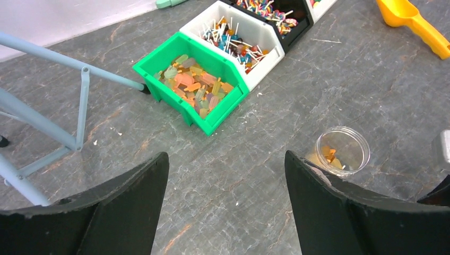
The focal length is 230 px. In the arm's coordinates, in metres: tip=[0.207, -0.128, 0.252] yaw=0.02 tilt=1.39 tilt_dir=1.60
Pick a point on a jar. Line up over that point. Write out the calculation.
Jar: at (342, 151)
Where the gripper would land: (235, 214)
Gap right in the image ≈ 0.161 m
Gap up in the image ≈ 0.074 m
Image right, in the arm's axes = (cos(yaw), sin(yaw)) = (cos(0.02), sin(0.02)) = (1.000, 0.020)
Image up, in the arm's axes = (-sin(yaw), cos(yaw)) = (-0.020, 1.000)
Move = gap right * image right + gap up * image up = 0.161 * (1.000, 0.020) + 0.074 * (-0.020, 1.000) = (0.160, 0.077) m
New position = tip + move = (0.207, -0.128) + (0.160, 0.077) = (0.367, -0.051) m
Length of the move = sqrt(0.160^2 + 0.077^2) = 0.178 m
Lined up before moving (within 0.02 m)? 0.178 >= 0.02, so no
